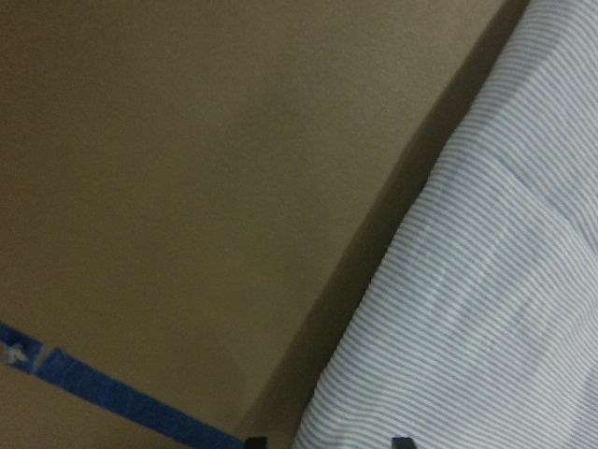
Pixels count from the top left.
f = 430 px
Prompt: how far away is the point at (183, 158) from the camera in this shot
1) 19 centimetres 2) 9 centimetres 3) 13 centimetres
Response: 3)

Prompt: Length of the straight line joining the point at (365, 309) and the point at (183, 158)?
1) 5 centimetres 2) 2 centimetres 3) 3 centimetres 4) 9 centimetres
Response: 4)

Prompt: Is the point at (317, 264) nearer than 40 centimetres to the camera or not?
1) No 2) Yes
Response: 2)

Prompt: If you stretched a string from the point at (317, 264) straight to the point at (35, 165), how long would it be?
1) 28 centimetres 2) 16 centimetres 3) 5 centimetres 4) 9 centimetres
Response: 4)

